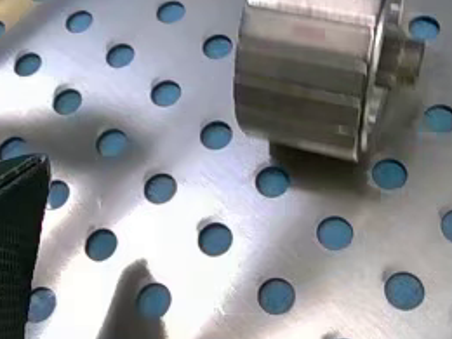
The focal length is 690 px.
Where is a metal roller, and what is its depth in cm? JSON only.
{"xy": [324, 47], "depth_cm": 11.3}
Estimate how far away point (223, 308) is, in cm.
11.7
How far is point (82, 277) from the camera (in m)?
0.123
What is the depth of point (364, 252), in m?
0.118
